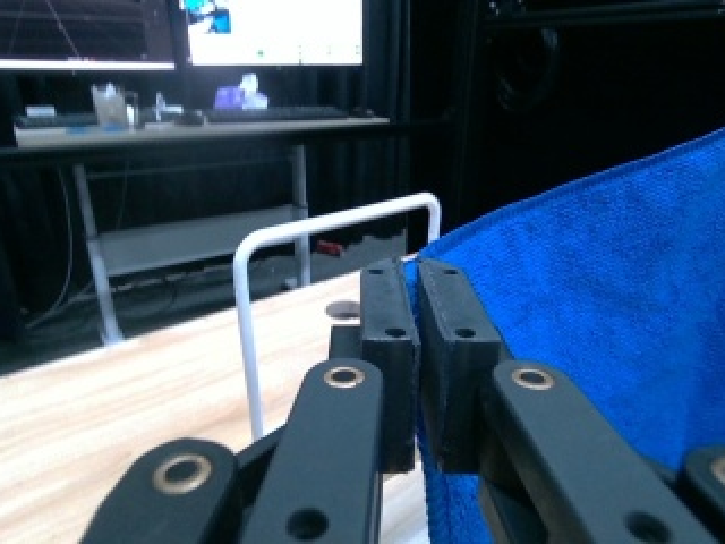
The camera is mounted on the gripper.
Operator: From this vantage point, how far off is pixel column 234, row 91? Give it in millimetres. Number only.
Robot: 1532
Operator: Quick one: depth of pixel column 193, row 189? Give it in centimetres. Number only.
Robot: 202.0
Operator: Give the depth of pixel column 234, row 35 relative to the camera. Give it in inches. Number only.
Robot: 62.2
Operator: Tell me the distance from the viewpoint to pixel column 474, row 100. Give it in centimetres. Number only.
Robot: 152.3
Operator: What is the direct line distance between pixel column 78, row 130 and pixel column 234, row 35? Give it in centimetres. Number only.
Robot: 63.6
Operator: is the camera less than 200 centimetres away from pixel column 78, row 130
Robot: Yes.
